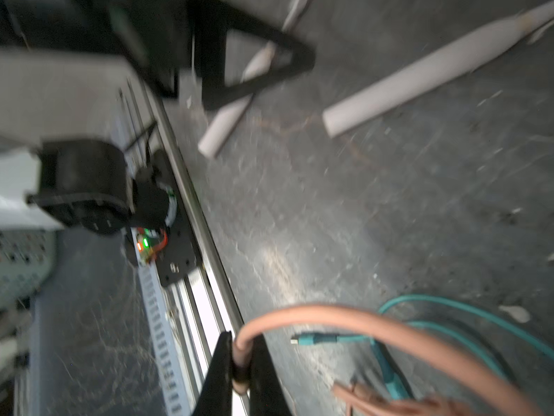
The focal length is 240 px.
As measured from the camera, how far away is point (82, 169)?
0.20m

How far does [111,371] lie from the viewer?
31.7cm

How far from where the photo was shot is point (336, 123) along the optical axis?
22.7 cm

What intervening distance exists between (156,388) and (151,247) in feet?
0.54

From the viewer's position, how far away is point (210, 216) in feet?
0.98

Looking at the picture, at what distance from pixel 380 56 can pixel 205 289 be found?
297 mm

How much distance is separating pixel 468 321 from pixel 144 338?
34.6cm

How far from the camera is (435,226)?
200 millimetres

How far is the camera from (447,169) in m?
0.20

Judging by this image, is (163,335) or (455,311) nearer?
(455,311)

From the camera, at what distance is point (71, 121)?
454 mm

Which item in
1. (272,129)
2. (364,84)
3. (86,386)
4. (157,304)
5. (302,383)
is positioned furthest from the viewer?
(86,386)

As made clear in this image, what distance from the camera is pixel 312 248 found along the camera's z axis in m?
0.23

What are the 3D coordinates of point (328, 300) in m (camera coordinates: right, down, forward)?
(0.044, 0.077, 0.220)

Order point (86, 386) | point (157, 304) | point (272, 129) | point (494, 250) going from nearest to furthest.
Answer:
point (494, 250)
point (272, 129)
point (157, 304)
point (86, 386)

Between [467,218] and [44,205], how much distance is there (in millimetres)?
352

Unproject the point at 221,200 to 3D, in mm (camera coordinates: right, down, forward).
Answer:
(-73, -9, 295)

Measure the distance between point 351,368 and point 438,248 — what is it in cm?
11.0

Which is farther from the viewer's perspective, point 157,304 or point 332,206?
point 157,304

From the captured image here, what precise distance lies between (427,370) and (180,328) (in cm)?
24.7

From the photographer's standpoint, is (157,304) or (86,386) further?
(86,386)

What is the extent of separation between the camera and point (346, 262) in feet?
0.72

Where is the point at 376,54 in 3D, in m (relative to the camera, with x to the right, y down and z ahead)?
(0.095, -0.140, 0.248)
